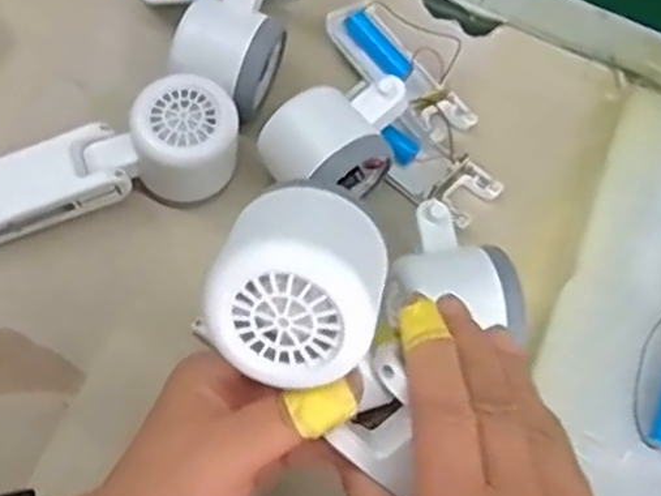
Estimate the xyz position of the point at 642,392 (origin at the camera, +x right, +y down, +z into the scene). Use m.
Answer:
(0.160, 0.075, 0.448)

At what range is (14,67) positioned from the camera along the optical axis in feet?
1.546

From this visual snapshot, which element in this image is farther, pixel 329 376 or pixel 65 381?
pixel 65 381

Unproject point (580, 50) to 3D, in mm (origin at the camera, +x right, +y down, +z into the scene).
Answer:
(152, -122, 525)

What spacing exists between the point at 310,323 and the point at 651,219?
0.289 m

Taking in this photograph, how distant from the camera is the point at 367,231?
0.285m

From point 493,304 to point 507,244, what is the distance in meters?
0.081

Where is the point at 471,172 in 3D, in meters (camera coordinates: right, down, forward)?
(0.078, -0.042, 0.473)

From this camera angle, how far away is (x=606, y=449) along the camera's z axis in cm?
43.7

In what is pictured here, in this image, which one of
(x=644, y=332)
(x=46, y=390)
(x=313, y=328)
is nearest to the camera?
(x=313, y=328)

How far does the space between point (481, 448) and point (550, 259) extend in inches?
8.65

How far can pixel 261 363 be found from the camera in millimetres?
278

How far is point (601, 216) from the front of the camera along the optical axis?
48.3 centimetres

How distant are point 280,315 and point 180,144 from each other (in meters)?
0.180

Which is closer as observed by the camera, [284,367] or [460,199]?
[284,367]

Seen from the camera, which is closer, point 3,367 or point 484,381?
point 484,381

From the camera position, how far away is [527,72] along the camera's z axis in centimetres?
51.4

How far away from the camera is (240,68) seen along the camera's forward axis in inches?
17.29

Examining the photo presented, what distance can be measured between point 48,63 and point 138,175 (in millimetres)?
103

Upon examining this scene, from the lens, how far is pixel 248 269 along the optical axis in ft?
0.863

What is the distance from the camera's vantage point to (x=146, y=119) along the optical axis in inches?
16.53

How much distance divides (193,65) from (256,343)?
0.716 feet

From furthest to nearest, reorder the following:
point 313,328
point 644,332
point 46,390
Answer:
point 644,332, point 46,390, point 313,328
